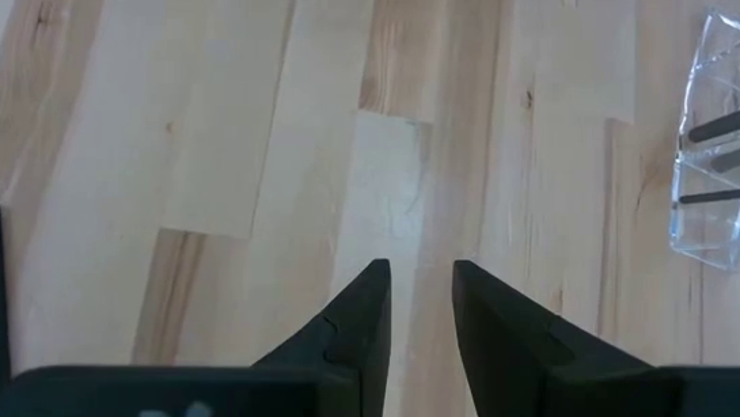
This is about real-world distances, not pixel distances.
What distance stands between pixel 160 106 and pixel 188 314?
104 mm

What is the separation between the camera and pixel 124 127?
218mm

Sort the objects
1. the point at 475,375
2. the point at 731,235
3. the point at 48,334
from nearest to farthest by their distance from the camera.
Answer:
the point at 475,375 < the point at 48,334 < the point at 731,235

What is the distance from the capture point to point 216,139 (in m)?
0.226

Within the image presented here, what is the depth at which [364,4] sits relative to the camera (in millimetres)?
251

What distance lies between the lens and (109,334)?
0.671 feet

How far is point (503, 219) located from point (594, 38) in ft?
0.450

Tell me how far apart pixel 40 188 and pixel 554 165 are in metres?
0.270

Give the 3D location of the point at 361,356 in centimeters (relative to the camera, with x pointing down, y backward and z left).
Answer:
(2.0, -6.1, 0.1)

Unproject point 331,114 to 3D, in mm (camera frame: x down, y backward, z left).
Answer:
(-51, -238, 20)

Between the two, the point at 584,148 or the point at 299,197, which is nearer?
the point at 299,197

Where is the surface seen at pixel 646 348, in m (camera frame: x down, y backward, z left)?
(0.081, -0.252, -0.161)

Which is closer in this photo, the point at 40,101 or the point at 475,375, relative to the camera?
the point at 475,375

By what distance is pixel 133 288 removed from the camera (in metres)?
0.209

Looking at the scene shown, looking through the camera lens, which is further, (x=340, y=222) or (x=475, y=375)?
(x=340, y=222)

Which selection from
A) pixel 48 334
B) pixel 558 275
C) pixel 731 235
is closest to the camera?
pixel 48 334

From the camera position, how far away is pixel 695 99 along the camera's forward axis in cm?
28.4

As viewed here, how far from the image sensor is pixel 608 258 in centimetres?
25.6

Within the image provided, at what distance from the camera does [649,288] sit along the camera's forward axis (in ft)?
0.847

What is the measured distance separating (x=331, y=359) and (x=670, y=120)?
1.002 ft

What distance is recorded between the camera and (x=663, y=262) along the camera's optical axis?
0.860 ft

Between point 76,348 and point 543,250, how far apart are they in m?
0.240

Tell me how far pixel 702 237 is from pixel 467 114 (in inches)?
6.65
